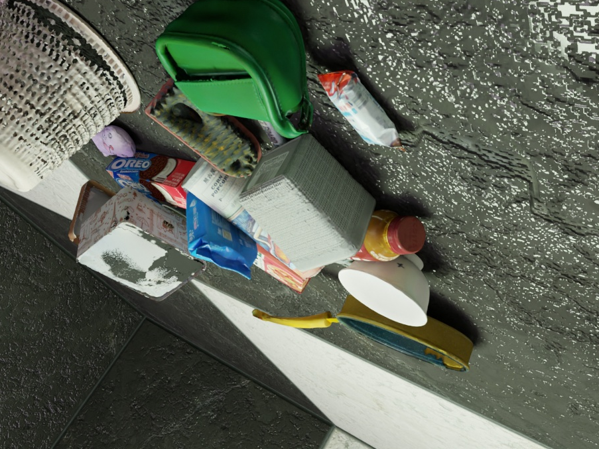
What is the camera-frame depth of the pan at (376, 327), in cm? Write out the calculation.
Opposite edges: (255, 309), (469, 365)
Physical size across the view ≈ 33.7 cm
Size in the image = √((469 − 255)² + (365 − 309)²) = 221 px
Focal length ≈ 610 px
Depth = focal length × physical size / size in the image = 610 × 33.7 / 221 = 93.0 cm
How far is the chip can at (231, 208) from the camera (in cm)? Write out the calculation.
Opposite edges: (189, 170), (321, 269)
Physical size across the view ≈ 22.1 cm
Size in the image = √((321 − 189)² + (269 − 170)²) = 165 px
Depth = focal length × physical size / size in the image = 610 × 22.1 / 165 = 81.7 cm
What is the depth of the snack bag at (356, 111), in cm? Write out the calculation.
Opposite edges: (340, 70), (401, 150)
Physical size across the view ≈ 8.6 cm
Size in the image = √((401 − 340)² + (150 − 70)²) = 101 px
Depth = focal length × physical size / size in the image = 610 × 8.6 / 101 = 51.9 cm
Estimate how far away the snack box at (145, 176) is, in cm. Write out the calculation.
Opposite edges: (105, 167), (182, 183)
Physical size across the view ≈ 12.5 cm
Size in the image = √((182 − 105)² + (183 − 167)²) = 79 px
Depth = focal length × physical size / size in the image = 610 × 12.5 / 79 = 96.5 cm
